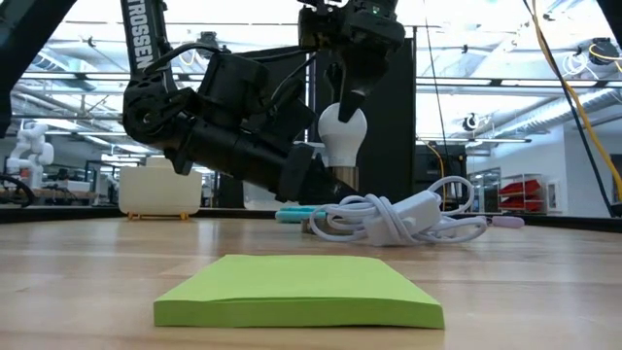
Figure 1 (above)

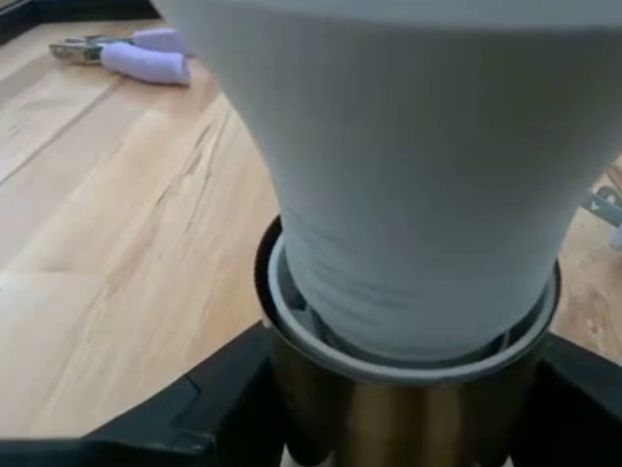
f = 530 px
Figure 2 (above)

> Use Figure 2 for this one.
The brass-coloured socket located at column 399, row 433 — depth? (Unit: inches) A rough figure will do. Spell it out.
three inches
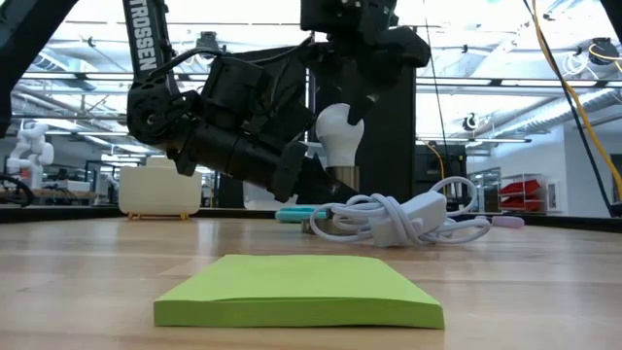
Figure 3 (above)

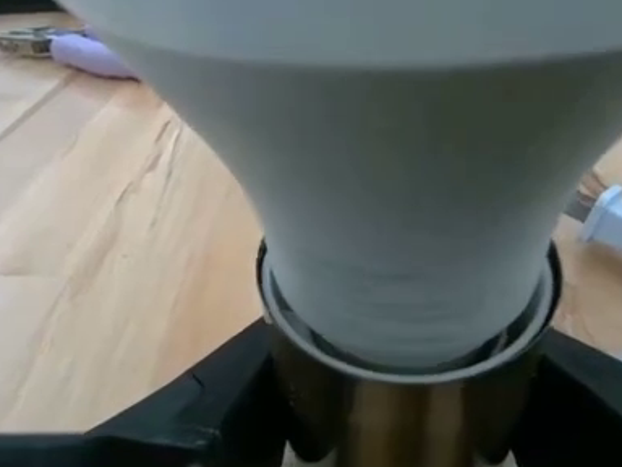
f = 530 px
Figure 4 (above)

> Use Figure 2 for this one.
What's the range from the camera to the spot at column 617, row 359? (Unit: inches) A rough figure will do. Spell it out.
six inches
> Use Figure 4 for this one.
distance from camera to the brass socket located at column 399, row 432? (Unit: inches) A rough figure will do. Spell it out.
three inches
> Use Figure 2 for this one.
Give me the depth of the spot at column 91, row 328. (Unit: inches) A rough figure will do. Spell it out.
seven inches
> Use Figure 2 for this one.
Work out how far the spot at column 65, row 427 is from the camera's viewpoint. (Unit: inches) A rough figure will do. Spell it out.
six inches
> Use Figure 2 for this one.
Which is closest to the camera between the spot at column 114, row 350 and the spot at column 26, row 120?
the spot at column 114, row 350
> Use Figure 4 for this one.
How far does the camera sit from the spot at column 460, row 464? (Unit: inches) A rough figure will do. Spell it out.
three inches
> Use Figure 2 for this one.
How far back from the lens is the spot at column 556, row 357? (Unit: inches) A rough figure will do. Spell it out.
three inches
